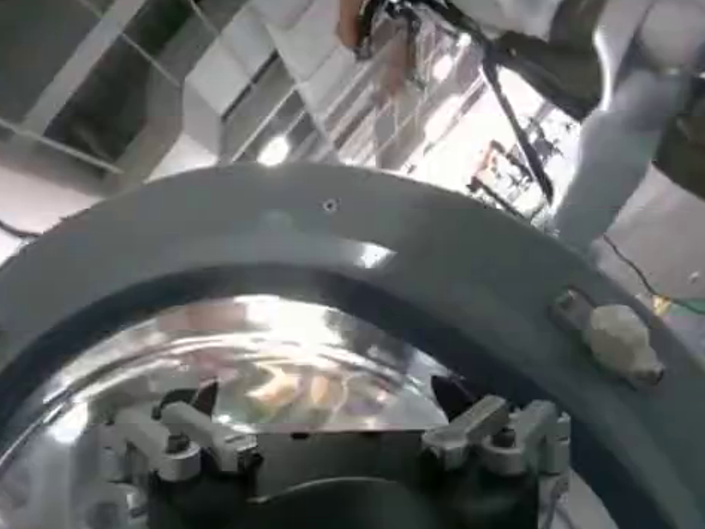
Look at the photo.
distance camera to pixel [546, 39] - 1.2 m
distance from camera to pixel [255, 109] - 4.6 m
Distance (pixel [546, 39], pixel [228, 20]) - 3.2 m
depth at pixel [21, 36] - 2.9 m
